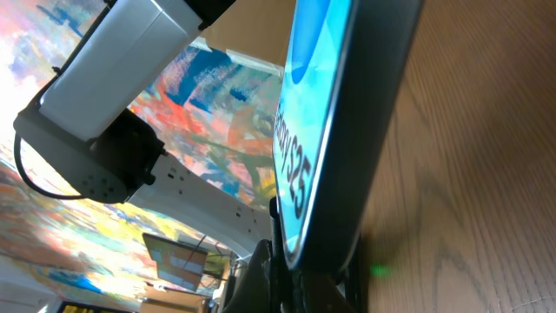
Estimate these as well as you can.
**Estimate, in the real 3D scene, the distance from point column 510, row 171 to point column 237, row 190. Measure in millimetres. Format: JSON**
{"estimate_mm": 1216}

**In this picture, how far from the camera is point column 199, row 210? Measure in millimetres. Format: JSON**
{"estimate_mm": 353}

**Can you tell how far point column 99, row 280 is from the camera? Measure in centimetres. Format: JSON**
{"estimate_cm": 292.1}

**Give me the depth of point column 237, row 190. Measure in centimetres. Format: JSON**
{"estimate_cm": 139.2}

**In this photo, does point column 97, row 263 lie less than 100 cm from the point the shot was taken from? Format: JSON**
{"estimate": false}

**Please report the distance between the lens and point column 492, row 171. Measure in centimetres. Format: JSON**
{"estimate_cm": 27.1}

